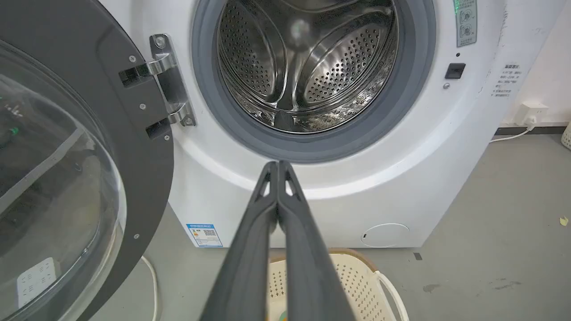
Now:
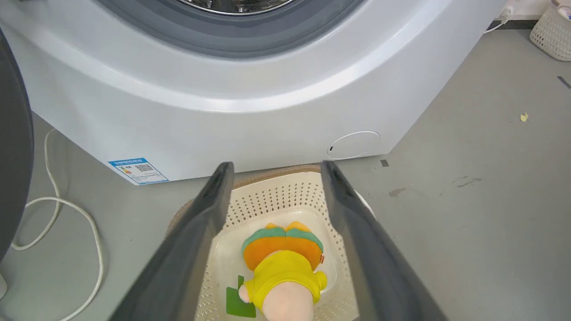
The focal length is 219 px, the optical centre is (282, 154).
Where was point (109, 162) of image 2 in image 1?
[187, 224]
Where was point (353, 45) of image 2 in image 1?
[379, 159]
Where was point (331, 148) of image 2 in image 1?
[364, 235]
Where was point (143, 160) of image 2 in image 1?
[211, 226]
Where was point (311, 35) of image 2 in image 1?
[348, 153]
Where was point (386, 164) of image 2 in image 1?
[419, 257]
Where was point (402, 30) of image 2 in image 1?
[414, 152]
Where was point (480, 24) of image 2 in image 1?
[476, 150]
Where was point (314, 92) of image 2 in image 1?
[349, 188]
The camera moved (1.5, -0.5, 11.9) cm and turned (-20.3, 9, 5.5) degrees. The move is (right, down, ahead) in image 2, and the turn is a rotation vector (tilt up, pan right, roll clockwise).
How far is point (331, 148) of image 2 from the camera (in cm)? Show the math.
In image 1: (364, 235)
Lens distortion: small
Corrected for the turn = (364, 235) rotated by (20.3, -9, -5.5) degrees = (326, 147)
Shift in x = 326 - 331 = -5 px, too small to triangulate
Depth ≈ 47.3 cm
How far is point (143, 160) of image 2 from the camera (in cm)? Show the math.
In image 1: (211, 226)
Lens distortion: small
Corrected for the turn = (211, 226) rotated by (20.3, -9, -5.5) degrees = (180, 156)
Shift in x = 180 - 143 = 37 px
Pixels from centre = 180 - 282 = -102 px
Depth = (focal length · move right - pixels from centre · move ahead) / shift = (219 · 1.5 - (-102) · 11.9) / 37 = (328.5 - (-1213.8)) / 37 = 1542.3 / 37 = 41.7 cm
